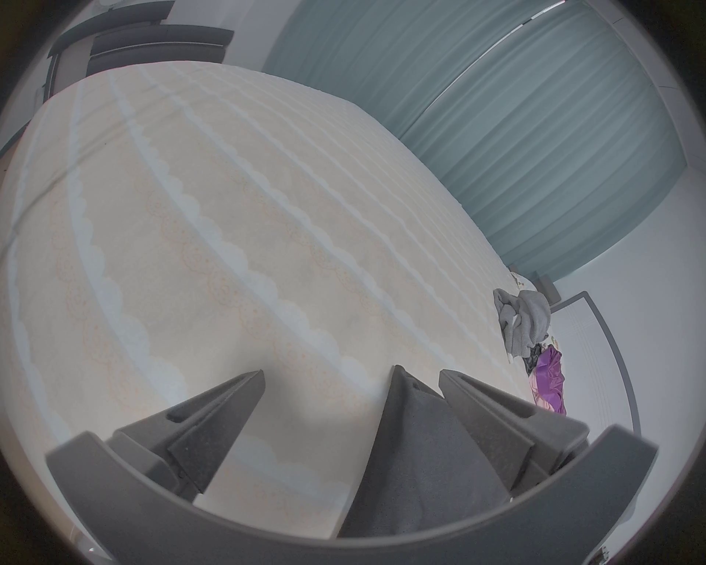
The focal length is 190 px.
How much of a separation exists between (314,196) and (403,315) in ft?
0.516

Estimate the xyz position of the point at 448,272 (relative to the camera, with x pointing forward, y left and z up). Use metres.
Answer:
(0.309, -0.165, 0.019)

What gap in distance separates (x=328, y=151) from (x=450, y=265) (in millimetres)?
294

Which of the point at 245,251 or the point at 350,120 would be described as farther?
the point at 350,120

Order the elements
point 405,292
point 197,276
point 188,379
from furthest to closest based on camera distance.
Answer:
point 405,292 > point 197,276 > point 188,379

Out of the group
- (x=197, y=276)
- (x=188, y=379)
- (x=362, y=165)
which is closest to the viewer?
(x=188, y=379)

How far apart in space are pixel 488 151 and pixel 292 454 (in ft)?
5.255

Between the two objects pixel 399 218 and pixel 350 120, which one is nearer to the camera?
pixel 399 218

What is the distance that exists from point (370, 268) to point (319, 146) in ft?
0.764

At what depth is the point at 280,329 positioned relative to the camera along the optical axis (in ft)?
0.368

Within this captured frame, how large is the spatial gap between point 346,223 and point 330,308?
0.344ft

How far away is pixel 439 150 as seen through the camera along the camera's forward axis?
42.96 inches

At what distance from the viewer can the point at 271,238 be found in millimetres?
139

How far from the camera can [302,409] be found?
96 millimetres

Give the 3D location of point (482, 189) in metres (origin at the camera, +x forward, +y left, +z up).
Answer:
(1.102, -0.917, 0.656)

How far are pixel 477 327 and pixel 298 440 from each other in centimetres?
31.7

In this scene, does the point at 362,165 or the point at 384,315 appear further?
the point at 362,165

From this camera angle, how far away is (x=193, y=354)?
7.7 centimetres

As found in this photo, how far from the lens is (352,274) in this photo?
0.172 metres

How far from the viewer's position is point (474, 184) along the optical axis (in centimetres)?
110.7

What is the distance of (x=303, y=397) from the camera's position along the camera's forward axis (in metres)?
0.100

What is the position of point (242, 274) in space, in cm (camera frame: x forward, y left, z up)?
(11.3, 7.2, 0.5)

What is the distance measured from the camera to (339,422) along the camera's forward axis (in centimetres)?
10.4
